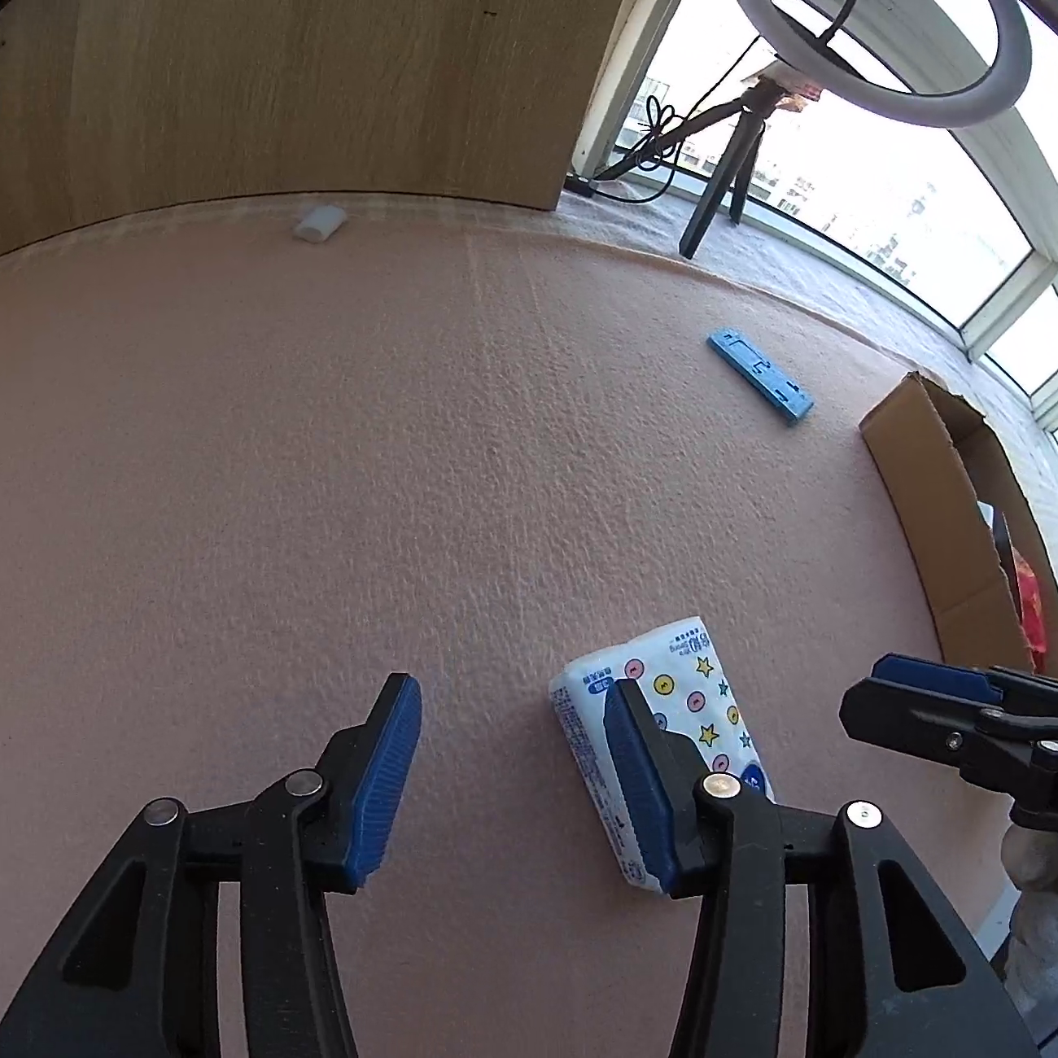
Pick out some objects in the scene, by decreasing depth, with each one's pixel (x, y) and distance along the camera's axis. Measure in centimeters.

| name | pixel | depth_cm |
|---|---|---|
| blue plastic object | [774, 384] | 26.9 |
| white eraser | [321, 222] | 22.8 |
| white eraser | [677, 669] | 14.5 |
| blue plastic object | [375, 803] | 7.9 |
| blue plastic object | [649, 810] | 7.8 |

